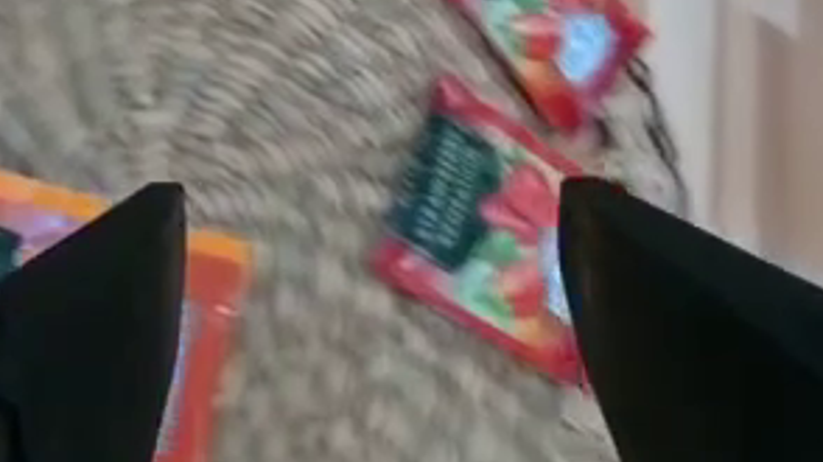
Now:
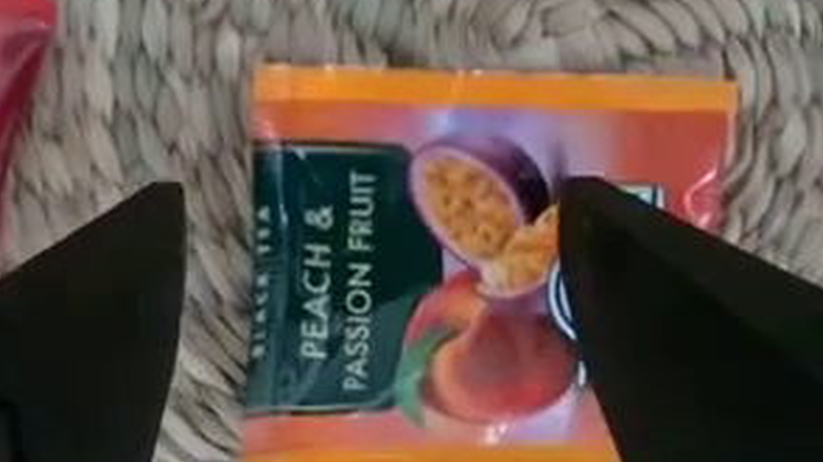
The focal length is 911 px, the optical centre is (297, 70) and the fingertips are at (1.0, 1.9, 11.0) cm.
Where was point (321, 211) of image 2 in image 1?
out of view
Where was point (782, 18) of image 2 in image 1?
[286, 219]
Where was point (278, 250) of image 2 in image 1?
out of view
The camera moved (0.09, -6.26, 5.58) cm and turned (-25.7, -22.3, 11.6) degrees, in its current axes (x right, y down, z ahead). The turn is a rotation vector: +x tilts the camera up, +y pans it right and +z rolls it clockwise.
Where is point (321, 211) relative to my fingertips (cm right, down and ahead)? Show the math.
Same point in image 1: out of view, so can't triangulate
Depth ≈ 14.4 cm
Right of the camera = (x − centre x) × depth / focal length = (321 − 297) × 14.4 / 911 = 0.4 cm
Down from the camera = (y − centre y) × depth / focal length = (211 − 70) × 14.4 / 911 = 2.2 cm
Offset = (right, down, depth) − fingertips = (0.4, 2.2, 14.4) − (1.0, 1.9, 11.0) = (-0.6, 0.3, 3.4) cm
Would closing now pinch that exact spot? no
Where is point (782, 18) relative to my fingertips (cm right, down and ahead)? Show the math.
Same point in image 1: (286, 219)
Lens distortion: small
With the camera's turn undone = (286, 219) rotated by (25.7, 22.3, -11.6) degrees = (657, -247)
Shift in y = -247 − 18 = -265 px
Pixels from centre = -247 − 70 = -317 px
Depth = (focal length × move down − pixels from centre × move ahead) / shift = (911 × (-6.26) − (-317) × 5.58) / (-265) = (-5702.86 − (-1768.86)) / (-265) = -3934 / (-265) = 14.8 cm
Right of the camera = (x − centre x) × depth / focal length = (782 − 297) × 14.8 / 911 = 7.9 cm
Down from the camera = (y − centre y) × depth / focal length = (18 − 70) × 14.8 / 911 = -0.8 cm
Offset = (right, down, depth) − fingertips = (7.9, -0.8, 14.8) − (1.0, 1.9, 11.0) = (6.9, -2.7, 3.8) cm
Would closing now pinch that exact spot? no
